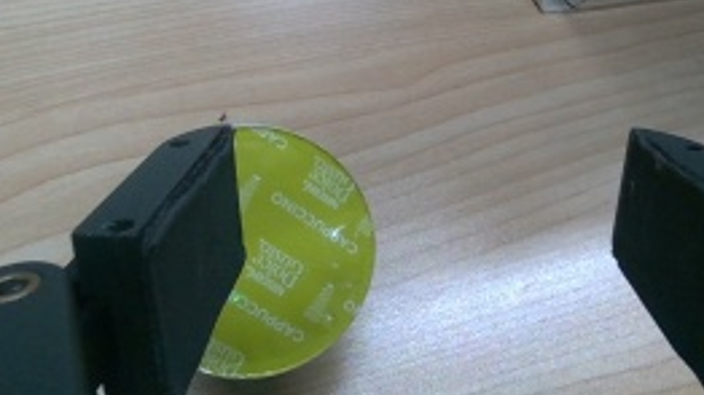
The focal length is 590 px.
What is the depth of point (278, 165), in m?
0.13
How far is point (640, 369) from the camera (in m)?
0.16
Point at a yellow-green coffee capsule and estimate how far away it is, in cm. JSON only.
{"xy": [302, 256], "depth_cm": 12.6}
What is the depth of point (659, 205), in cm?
9.1
